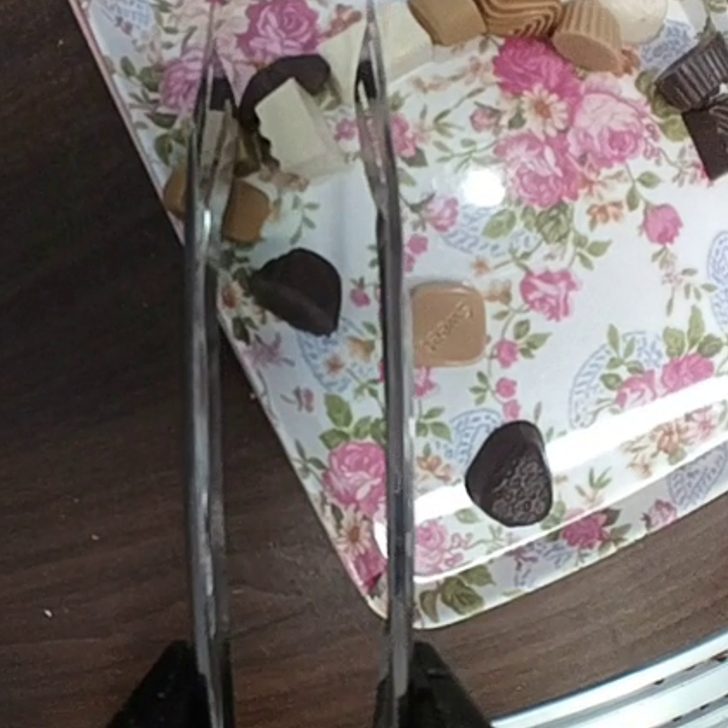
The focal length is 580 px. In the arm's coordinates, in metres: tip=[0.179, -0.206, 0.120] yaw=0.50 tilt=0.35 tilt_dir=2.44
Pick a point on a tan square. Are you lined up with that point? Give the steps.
Tan square: pixel (448, 312)
Going straight down, the gripper lands at: (338, 499)
Gap right in the picture ≈ 0.034 m
Gap up in the picture ≈ 0.061 m
Picture right, in the arm's axes = (cos(yaw), sin(yaw)) = (cos(0.50), sin(0.50)) = (0.878, 0.479)
Picture up, in the arm's axes = (-sin(yaw), cos(yaw)) = (-0.479, 0.878)
Move = gap right * picture right + gap up * picture up = 0.034 * (0.878, 0.479) + 0.061 * (-0.479, 0.878) = (0.001, 0.070) m
New position = tip + move = (0.179, -0.206) + (0.001, 0.070) = (0.180, -0.136) m
Distance to move = sqrt(0.001^2 + 0.070^2) = 0.070 m
Lined up (within 0.02 m)? 0.070 >= 0.02, so no
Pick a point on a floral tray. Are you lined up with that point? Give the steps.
Floral tray: pixel (661, 312)
Going straight down, the gripper lands at: (338, 499)
Gap right in the picture ≈ 0.112 m
Gap up in the picture ≈ 0.064 m
Picture right, in the arm's axes = (cos(yaw), sin(yaw)) = (cos(0.50), sin(0.50)) = (0.878, 0.479)
Picture up, in the arm's axes = (-sin(yaw), cos(yaw)) = (-0.479, 0.878)
Move = gap right * picture right + gap up * picture up = 0.112 * (0.878, 0.479) + 0.064 * (-0.479, 0.878) = (0.068, 0.110) m
New position = tip + move = (0.179, -0.206) + (0.068, 0.110) = (0.247, -0.096) m
Distance to move = sqrt(0.068^2 + 0.110^2) = 0.129 m
Lined up (within 0.02 m)? 0.129 >= 0.02, so no
